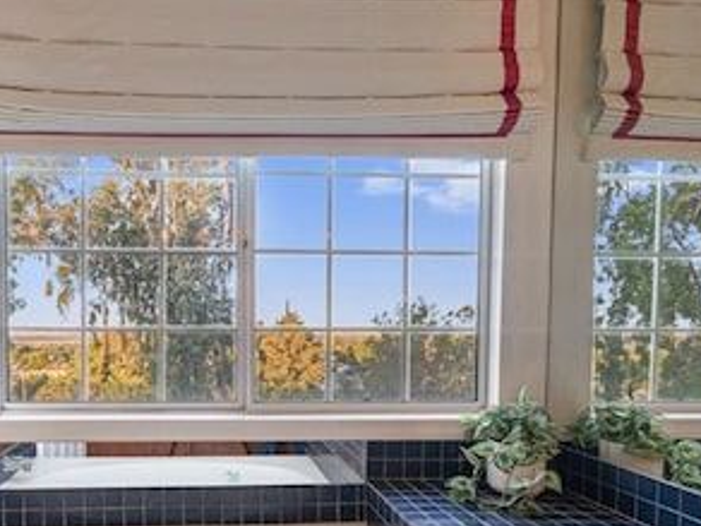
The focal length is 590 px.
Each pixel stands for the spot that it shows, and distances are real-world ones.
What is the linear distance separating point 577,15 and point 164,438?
1666 millimetres

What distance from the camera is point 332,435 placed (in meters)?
1.68

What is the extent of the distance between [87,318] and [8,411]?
36 cm

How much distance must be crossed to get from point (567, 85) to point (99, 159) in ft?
4.46

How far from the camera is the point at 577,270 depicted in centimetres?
182

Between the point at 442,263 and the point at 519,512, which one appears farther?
the point at 442,263

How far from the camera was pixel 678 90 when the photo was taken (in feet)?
5.45

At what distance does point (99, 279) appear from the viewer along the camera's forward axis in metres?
1.66

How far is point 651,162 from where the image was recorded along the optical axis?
1706 mm

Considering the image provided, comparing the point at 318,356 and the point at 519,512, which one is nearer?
the point at 519,512

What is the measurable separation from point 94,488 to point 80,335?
18.0 inches

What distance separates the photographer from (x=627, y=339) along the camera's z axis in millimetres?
1682

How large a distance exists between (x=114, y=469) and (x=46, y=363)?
0.38m

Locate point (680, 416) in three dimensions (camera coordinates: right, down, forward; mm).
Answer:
(721, 367, 1480)

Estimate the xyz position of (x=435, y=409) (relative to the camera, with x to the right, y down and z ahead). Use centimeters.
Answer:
(24, 46, 182)

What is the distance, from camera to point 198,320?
171 centimetres

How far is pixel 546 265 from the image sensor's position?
189 cm

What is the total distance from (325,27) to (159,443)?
1215 millimetres

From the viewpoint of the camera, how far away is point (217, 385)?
1.71 meters

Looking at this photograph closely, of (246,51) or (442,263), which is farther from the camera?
(442,263)

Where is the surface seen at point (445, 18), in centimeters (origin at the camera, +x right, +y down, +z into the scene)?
(21, -62, 175)
